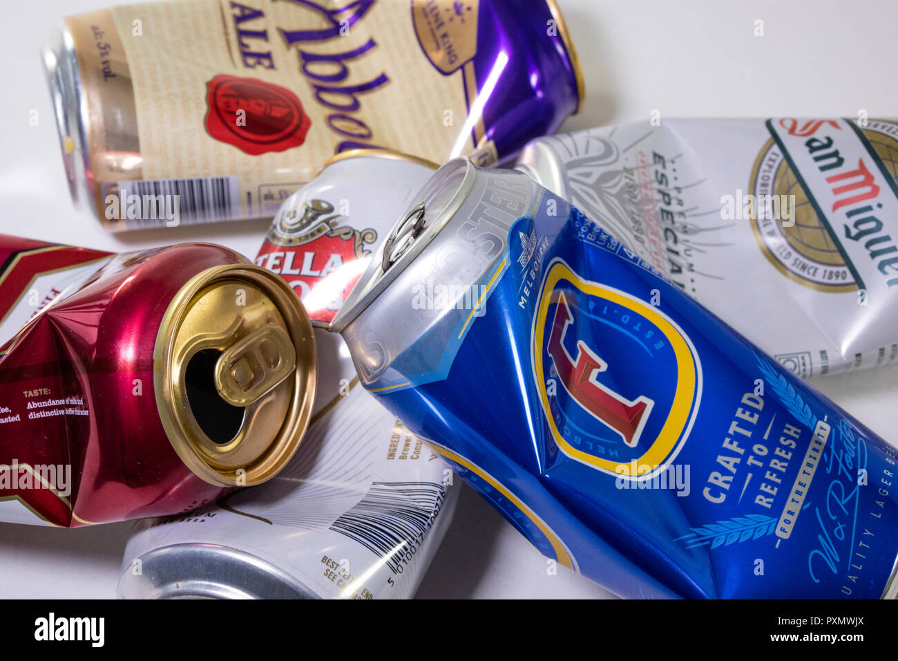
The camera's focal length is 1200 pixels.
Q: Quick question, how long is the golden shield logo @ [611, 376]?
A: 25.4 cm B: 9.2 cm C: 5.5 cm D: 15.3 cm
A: C: 5.5 cm
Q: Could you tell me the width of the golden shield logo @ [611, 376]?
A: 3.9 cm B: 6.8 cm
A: A: 3.9 cm
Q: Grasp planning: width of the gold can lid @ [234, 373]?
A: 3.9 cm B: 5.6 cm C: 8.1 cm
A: B: 5.6 cm
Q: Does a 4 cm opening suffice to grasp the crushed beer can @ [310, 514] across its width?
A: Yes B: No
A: B: No
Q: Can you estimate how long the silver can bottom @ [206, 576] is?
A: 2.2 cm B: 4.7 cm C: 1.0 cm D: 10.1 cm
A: B: 4.7 cm
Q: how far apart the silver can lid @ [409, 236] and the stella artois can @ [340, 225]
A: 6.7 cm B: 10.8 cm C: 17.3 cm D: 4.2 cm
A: A: 6.7 cm
